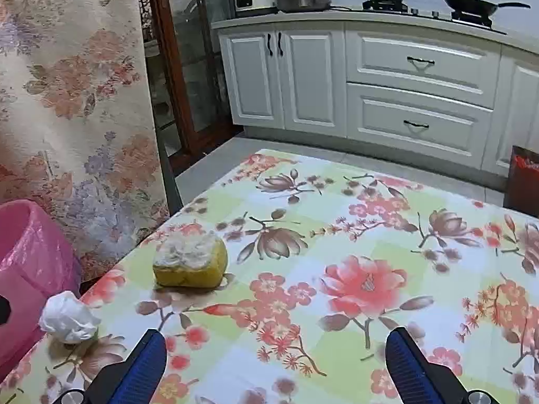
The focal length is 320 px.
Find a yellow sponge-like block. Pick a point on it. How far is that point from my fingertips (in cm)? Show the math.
Where the fingertips would meet: pixel (278, 339), depth ≈ 12.9 cm
Yellow sponge-like block: pixel (188, 260), depth ≈ 28.8 cm
Forward = object depth − fingertip depth = 28.8 − 12.9 = 15.9 cm
Right of the fingertips ≈ -8.1 cm
Down from the fingertips ≈ -2.8 cm
Distance = √(forward² + right² + down²) = √(15.9² + (-8.1)² + (-2.8)²) = 18.1 cm
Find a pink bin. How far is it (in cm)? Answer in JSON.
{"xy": [16, 253], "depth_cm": 25.6}
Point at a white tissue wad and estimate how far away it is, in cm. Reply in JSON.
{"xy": [68, 319], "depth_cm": 23.9}
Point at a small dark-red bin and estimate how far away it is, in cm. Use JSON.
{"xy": [534, 179], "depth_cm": 101.9}
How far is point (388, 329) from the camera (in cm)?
24.5
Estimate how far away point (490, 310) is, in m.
0.240
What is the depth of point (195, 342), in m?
0.256
